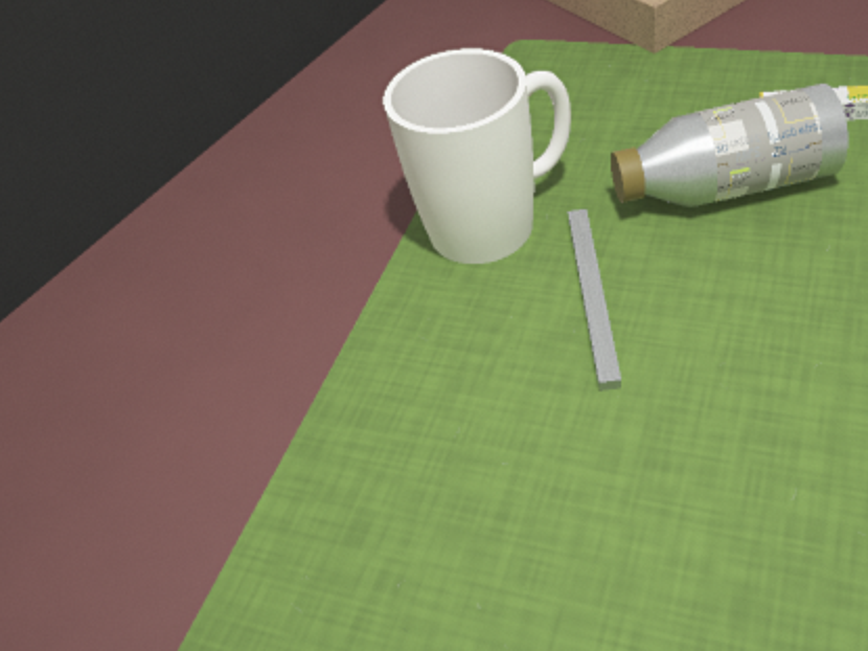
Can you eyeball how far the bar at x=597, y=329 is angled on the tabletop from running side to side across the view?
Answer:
Approximately 89°
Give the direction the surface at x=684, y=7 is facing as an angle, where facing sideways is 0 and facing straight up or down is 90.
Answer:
Approximately 0°
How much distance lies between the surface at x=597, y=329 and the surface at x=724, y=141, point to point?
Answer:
Approximately 0.132 meters
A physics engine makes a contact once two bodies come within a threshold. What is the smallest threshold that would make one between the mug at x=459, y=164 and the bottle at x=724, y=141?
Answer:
Approximately 0.029 meters
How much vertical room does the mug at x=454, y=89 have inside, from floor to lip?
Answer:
Approximately 0.095 meters
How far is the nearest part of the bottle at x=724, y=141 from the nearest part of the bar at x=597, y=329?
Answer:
Approximately 0.020 meters
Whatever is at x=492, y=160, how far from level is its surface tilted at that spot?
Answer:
Approximately 89°
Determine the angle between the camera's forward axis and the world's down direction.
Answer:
Approximately 44°
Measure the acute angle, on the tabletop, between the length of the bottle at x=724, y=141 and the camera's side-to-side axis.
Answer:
Approximately 8°
